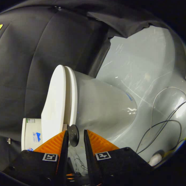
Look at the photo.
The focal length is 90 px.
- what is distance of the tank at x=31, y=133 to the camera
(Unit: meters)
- About 0.333 m.
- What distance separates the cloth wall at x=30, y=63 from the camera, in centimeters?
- It's roughly 49.9 cm from the lens.
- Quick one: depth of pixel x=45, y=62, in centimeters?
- Approximately 56.0 cm.
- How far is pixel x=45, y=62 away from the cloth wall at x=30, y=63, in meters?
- It's about 0.121 m.
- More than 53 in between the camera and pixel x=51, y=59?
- no
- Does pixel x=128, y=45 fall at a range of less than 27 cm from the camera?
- no
